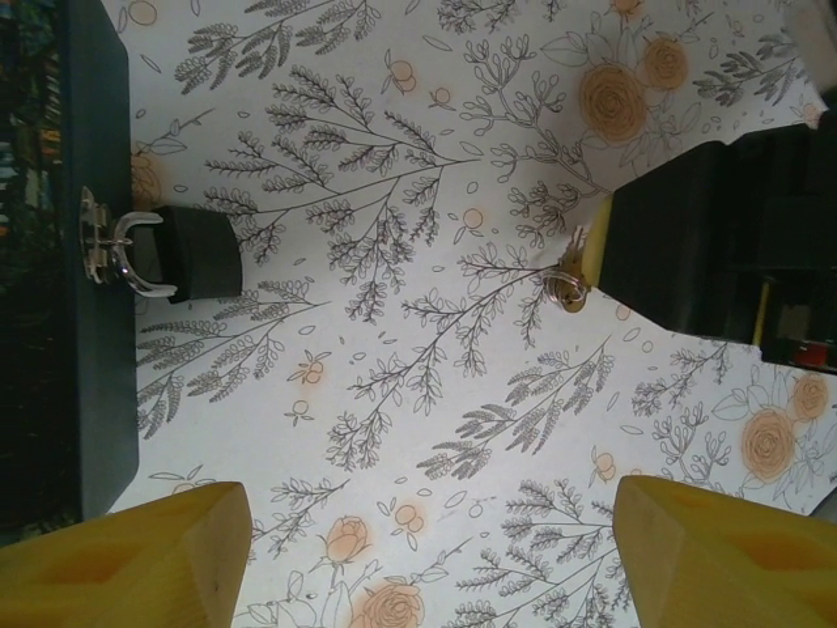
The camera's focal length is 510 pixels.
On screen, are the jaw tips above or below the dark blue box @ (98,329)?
below
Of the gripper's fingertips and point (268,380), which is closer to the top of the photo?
point (268,380)
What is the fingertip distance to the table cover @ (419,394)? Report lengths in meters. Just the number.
0.124
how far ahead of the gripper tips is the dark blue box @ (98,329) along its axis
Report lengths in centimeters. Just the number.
4.8
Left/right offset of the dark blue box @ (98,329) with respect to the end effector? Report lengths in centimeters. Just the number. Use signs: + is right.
-8.7
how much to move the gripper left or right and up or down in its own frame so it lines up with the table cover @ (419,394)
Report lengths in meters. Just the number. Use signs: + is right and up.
[-0.004, -0.053]
